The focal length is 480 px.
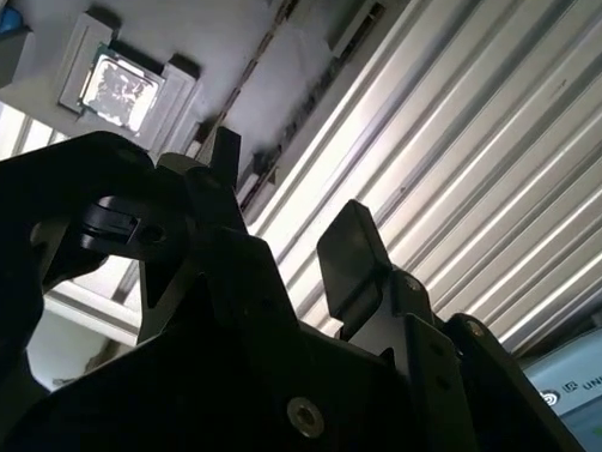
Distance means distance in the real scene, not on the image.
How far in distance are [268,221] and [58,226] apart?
226 millimetres

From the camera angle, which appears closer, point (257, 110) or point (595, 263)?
point (257, 110)

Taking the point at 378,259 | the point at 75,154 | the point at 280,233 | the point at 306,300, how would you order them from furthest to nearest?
the point at 306,300 → the point at 280,233 → the point at 378,259 → the point at 75,154

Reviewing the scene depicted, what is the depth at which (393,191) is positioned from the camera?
296mm

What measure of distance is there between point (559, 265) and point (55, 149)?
32.7cm

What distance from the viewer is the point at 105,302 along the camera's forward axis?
34.1cm

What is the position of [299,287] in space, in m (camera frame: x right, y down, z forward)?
(-0.001, 0.043, 0.336)

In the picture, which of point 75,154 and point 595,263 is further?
point 595,263

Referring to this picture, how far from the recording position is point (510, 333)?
0.361m

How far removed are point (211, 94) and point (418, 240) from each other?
6.38 inches

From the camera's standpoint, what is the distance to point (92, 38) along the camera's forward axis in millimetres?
228

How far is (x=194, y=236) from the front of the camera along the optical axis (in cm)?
9.6

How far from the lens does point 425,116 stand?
0.889 feet

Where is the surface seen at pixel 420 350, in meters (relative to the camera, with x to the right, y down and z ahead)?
(0.022, 0.023, 0.090)

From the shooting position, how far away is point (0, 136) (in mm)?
271

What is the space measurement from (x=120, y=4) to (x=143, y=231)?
0.594 feet

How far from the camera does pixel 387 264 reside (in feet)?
0.420

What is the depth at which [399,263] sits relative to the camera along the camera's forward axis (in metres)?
0.325

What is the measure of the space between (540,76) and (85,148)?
0.812 ft

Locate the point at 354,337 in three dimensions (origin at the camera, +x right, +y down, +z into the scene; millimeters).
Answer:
(13, 28, 122)

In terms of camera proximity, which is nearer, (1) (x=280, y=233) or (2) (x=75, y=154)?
(2) (x=75, y=154)

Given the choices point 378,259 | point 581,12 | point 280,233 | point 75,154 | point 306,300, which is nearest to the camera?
point 75,154

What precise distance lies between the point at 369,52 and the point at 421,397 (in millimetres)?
200
